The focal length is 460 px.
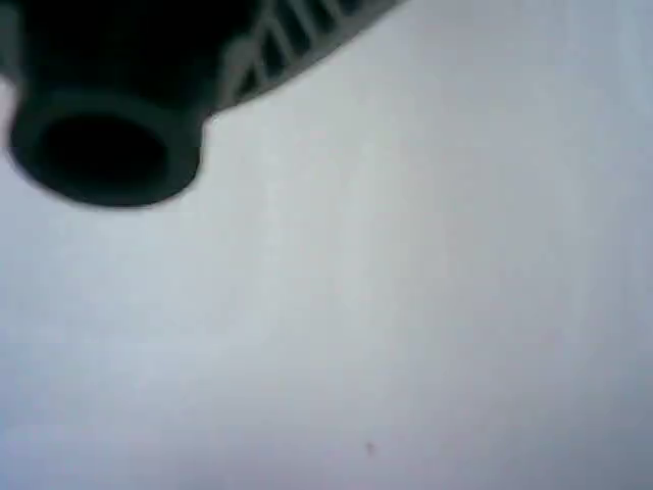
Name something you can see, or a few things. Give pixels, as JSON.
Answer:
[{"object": "black sleeve", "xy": [103, 154]}]

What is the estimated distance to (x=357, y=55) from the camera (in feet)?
0.629
